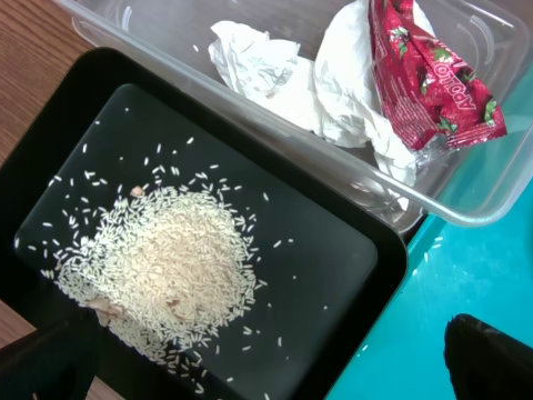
I need to move sideways to line up with the black tray at x=344, y=257, and the move is five centimetres right.
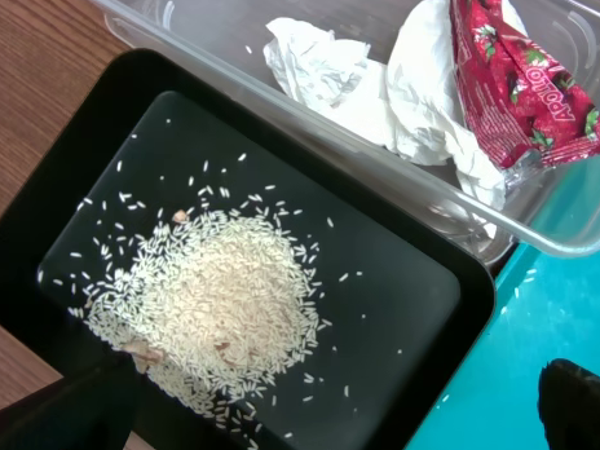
I need to move sideways to line up with the red snack wrapper at x=530, y=111, and the move is ten centimetres right.
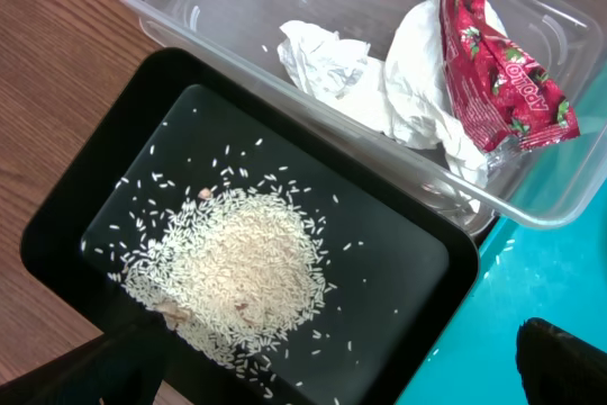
I need to move sideways to line up with the red snack wrapper at x=509, y=101, and the move is nine centimetres right.
